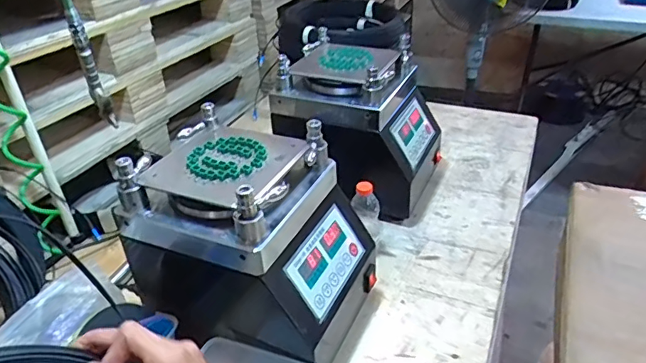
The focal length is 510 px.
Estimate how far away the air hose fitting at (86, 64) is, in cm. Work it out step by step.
Edges: (66, 0), (112, 126)
Real span ≈ 20.7 cm
Span in pixels = √((112 − 66)² + (126 − 0)²) = 134 px
Depth = focal length × real span ÷ span in pixels = 510 × 20.7 ÷ 134 = 78.8 cm
